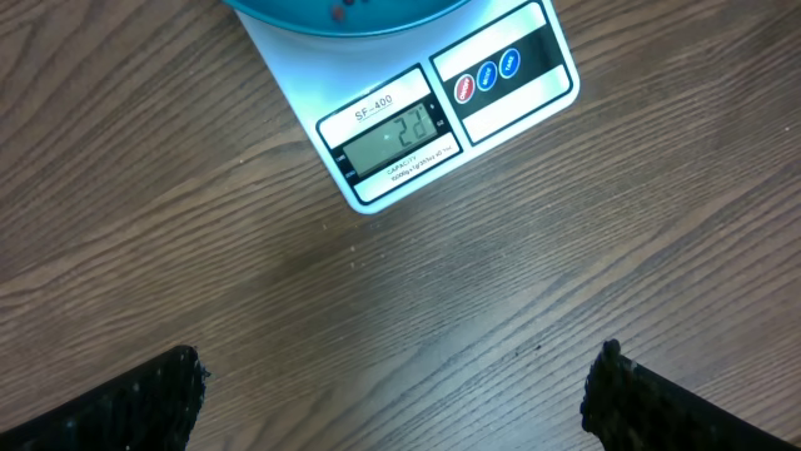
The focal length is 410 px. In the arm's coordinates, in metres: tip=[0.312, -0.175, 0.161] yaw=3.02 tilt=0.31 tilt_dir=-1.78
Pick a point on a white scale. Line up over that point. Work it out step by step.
White scale: at (409, 99)
Going straight down, the gripper lands at: (392, 240)
Gap right in the picture ≈ 0.009 m
Gap up in the picture ≈ 0.085 m
Picture right, in the arm's axes = (cos(yaw), sin(yaw)) = (cos(3.02), sin(3.02)) = (-0.993, 0.121)
Picture up, in the arm's axes = (-sin(yaw), cos(yaw)) = (-0.121, -0.993)
Move = gap right × picture right + gap up × picture up = 0.009 × (-0.993, 0.121) + 0.085 × (-0.121, -0.993) = (-0.019, -0.083) m
New position = tip + move = (0.312, -0.175) + (-0.019, -0.083) = (0.293, -0.258) m
Distance to move = √((-0.019)² + (-0.083)²) = 0.085 m
Lined up before the move (within 0.02 m)? 0.085 ≥ 0.02, so no
